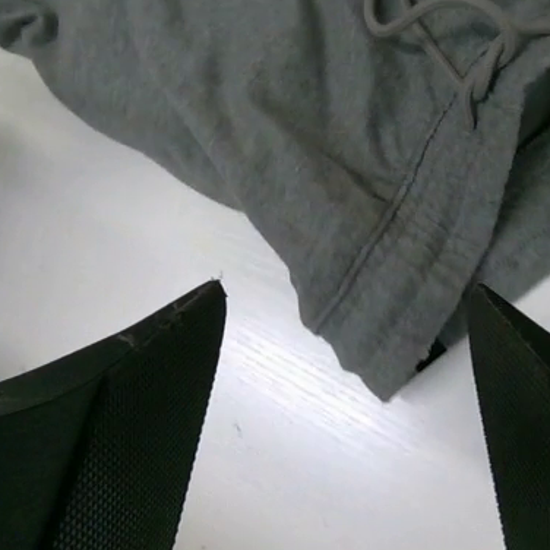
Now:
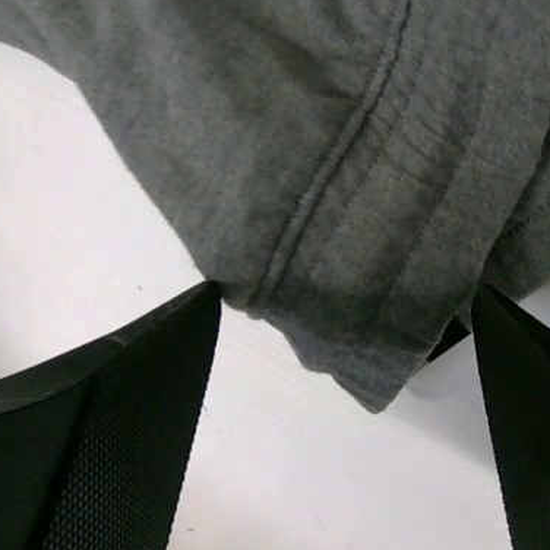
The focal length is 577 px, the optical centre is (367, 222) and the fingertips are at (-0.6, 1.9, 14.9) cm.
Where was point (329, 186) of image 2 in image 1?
[376, 244]
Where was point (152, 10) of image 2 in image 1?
[285, 142]
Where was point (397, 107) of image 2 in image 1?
[412, 208]
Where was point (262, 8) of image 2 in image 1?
[335, 149]
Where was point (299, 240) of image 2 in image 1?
[357, 273]
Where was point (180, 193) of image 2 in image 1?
[292, 241]
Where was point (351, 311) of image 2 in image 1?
[384, 318]
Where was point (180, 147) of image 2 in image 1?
[293, 217]
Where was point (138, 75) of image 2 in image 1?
[267, 177]
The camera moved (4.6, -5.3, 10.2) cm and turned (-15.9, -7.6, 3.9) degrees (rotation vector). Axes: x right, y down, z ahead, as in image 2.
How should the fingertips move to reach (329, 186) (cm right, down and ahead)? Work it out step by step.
Match in image 1: (376, 244)
Lens distortion: small
Without the rotation = (376, 244) rotated by (15.9, 7.6, -3.9) degrees = (451, 77)
Disparity in x = 451 - 329 = 122 px
Pixels from centre = 451 - 367 = 84 px
Depth = (focal length · move right - pixels from centre · move ahead) / disparity = (577 · 4.6 - 84 · 10.2) / 122 = (2654.2 - 856.8) / 122 = 1797.4 / 122 = 14.7 cm
Right of the camera = (x - centre x) · depth / focal length = (329 - 367) · 14.7 / 577 = -1.0 cm
Down from the camera = (y - centre y) · depth / focal length = (186 - 222) · 14.7 / 577 = -0.9 cm
From the fingertips = (right, down, depth) - fingertips = (-1.0, -0.9, 14.7) - (-0.6, 1.9, 14.9) = (-0.4, -2.8, -0.2) cm
Is that point where the fingertips would close? no
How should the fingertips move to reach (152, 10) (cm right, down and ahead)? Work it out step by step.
Match in image 1: (285, 142)
Lens distortion: small
Without the rotation = (285, 142) rotated by (15.9, 7.6, -3.9) degrees = (348, -27)
Disparity in x = 348 - 152 = 196 px
Pixels from centre = 348 - 367 = -19 px
Depth = (focal length · move right - pixels from centre · move ahead) / disparity = (577 · 4.6 - (-19) · 10.2) / 196 = (2654.2 - (-193.8)) / 196 = 2848 / 196 = 14.5 cm
Right of the camera = (x - centre x) · depth / focal length = (152 - 367) · 14.5 / 577 = -5.4 cm
Down from the camera = (y - centre y) · depth / focal length = (10 - 222) · 14.5 / 577 = -5.3 cm
From the fingertips = (right, down, depth) - fingertips = (-5.4, -5.3, 14.5) - (-0.6, 1.9, 14.9) = (-4.8, -7.2, -0.4) cm
Is that point where the fingertips would close? no
